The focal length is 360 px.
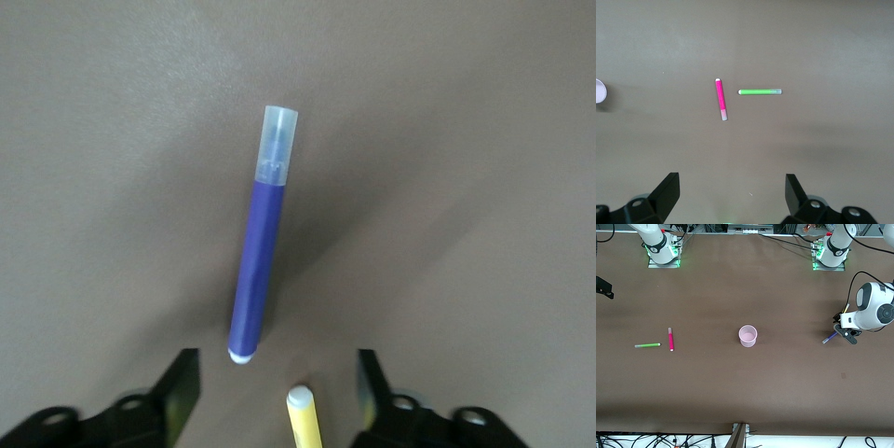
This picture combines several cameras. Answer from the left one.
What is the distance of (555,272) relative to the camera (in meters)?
0.23

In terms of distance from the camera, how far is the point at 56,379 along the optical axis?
18.6 centimetres

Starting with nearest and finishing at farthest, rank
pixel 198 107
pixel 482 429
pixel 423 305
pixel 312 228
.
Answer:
1. pixel 482 429
2. pixel 198 107
3. pixel 312 228
4. pixel 423 305

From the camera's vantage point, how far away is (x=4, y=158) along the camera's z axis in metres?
0.16

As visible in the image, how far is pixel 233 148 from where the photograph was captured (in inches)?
6.81

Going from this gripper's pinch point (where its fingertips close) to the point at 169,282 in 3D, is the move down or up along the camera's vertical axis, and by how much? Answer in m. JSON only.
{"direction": "up", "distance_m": 0.034}

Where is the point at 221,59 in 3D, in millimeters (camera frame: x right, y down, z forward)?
(-36, -76, 162)

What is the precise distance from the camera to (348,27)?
16.8 centimetres

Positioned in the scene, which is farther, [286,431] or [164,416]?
[286,431]

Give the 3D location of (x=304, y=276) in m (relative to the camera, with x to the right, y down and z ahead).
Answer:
(0.002, 0.026, 0.197)

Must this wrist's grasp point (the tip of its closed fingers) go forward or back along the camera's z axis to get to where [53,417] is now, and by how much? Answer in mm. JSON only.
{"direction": "back", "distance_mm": 63}

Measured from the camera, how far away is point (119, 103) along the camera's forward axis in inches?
6.26

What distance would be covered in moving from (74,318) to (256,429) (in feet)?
0.40

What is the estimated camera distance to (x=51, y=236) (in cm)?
16.8

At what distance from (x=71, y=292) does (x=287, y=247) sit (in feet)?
0.36

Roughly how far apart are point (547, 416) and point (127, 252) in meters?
0.30

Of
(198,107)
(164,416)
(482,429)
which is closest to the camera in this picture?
(482,429)

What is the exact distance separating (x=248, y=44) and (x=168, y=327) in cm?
14.6

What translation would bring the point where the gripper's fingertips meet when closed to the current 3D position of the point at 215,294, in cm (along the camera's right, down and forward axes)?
(-3.5, -2.7, 2.6)

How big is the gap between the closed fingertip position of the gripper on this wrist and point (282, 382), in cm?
5.5

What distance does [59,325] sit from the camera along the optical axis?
179 millimetres

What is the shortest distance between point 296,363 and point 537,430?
196 mm

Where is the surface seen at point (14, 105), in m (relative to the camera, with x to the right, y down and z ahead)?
(-0.122, -0.052, 0.152)

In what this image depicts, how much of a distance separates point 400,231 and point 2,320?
8.13 inches

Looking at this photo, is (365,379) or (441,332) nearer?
(365,379)

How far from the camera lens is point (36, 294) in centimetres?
17.3

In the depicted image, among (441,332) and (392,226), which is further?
(441,332)
